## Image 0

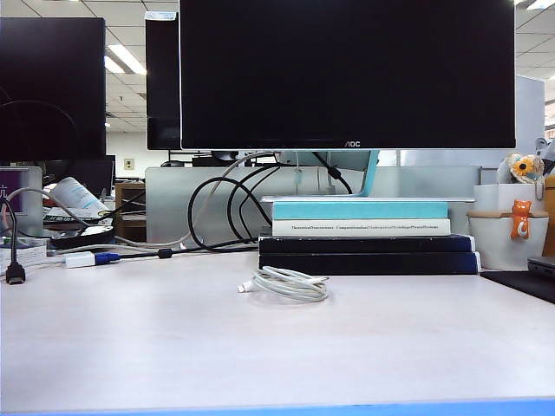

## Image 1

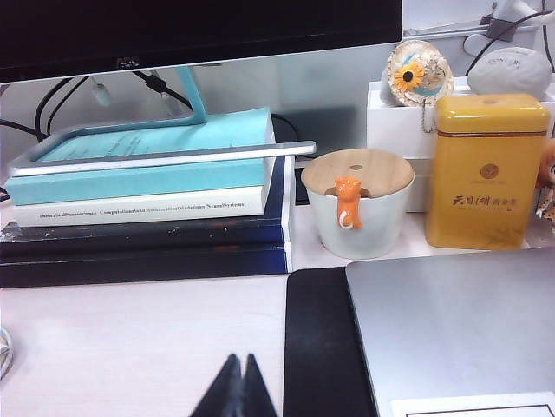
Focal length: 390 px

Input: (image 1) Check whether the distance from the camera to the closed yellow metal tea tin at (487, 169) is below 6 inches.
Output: Nope.
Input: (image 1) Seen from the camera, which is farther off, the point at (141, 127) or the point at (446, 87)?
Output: The point at (141, 127).
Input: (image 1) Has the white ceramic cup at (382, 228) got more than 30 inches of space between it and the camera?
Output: Nope.
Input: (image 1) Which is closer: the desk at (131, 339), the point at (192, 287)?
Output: The desk at (131, 339).
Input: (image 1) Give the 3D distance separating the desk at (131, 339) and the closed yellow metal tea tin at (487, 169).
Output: 12.9 inches.
